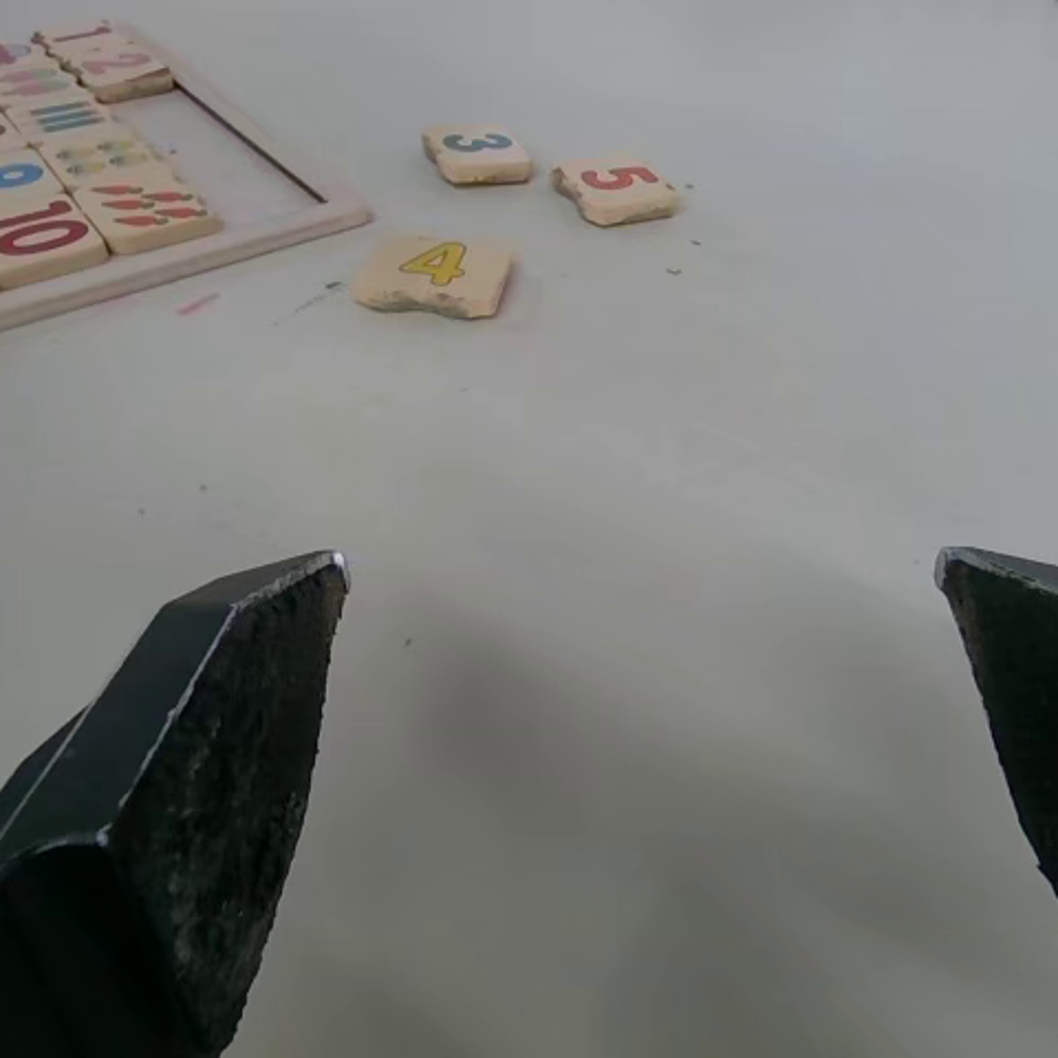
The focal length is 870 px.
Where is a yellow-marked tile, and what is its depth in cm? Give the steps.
Pixel: (620, 188)
Edges: (567, 196), (670, 185)
Apparent size = sqrt((670 - 567)**2 + (196 - 185)**2) = 104 px
True size ~ 2.9 cm
Depth = focal length * true size / apparent size = 870 * 2.9 / 104 = 24.3 cm
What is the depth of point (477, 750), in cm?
11.9
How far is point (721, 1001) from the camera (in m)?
0.10
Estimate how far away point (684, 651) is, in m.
0.13
